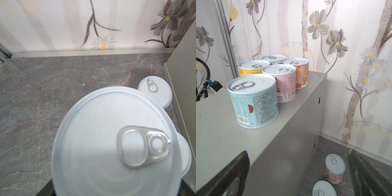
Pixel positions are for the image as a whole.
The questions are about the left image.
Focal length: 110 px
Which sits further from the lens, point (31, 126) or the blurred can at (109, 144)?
Point (31, 126)
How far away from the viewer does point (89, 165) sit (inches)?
About 2.6 inches
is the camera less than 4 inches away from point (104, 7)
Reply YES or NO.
NO
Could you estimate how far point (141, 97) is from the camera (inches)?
About 2.8 inches
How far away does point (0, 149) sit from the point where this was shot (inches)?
About 11.1 inches
